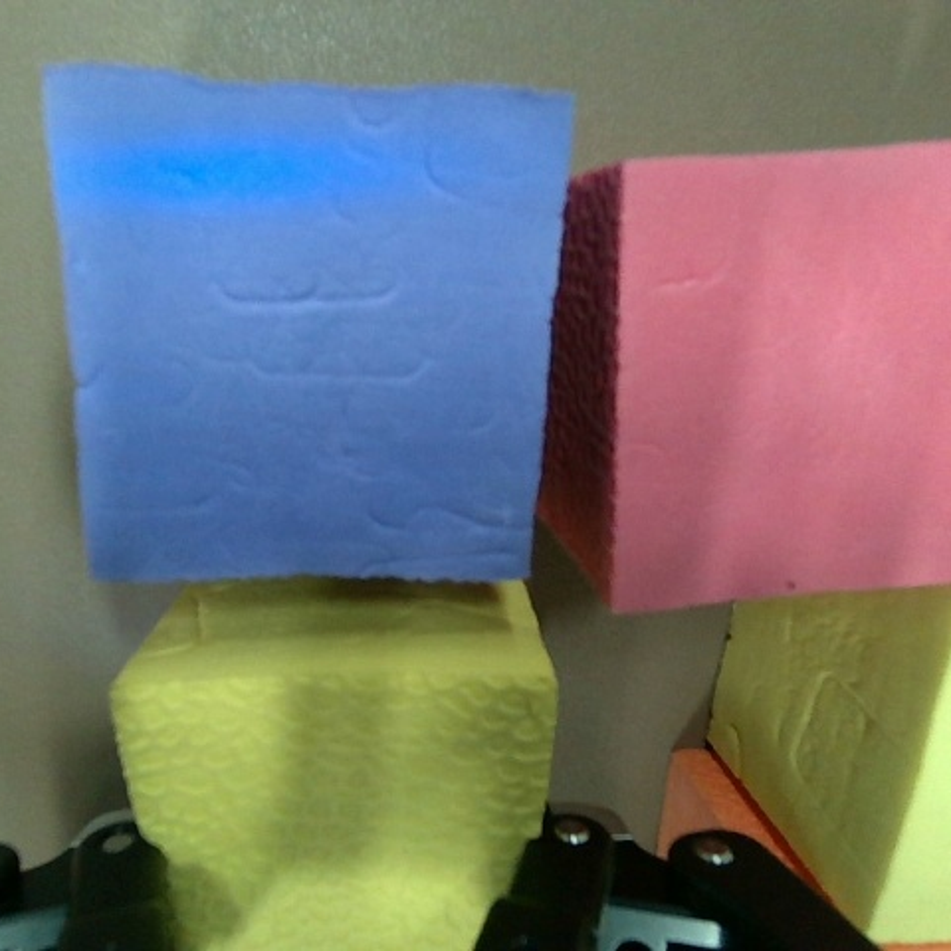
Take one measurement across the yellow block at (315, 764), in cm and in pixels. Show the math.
Actual size: about 5.8 cm
Opposite edges: (123, 764), (547, 764)
Apparent size = 547 - 123 = 424 px
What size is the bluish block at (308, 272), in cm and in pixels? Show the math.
Actual size: about 5.8 cm
Opposite edges: (308, 86), (308, 573)
Apparent size = 573 - 86 = 487 px
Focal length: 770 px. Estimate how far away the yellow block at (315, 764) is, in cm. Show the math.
Distance = focal length * actual size / apparent size = 770 * 5.8 / 424 = 10.5 cm
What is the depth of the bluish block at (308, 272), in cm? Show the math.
Distance = focal length * actual size / apparent size = 770 * 5.8 / 487 = 9.2 cm
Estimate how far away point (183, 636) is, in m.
0.113
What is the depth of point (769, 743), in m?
0.159
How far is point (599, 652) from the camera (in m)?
0.176
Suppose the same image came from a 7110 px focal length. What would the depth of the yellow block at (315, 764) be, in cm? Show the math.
Distance = focal length * actual size / apparent size = 7110 * 5.8 / 424 = 97.3 cm
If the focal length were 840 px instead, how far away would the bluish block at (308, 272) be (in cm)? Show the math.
Distance = focal length * actual size / apparent size = 840 * 5.8 / 487 = 10.0 cm
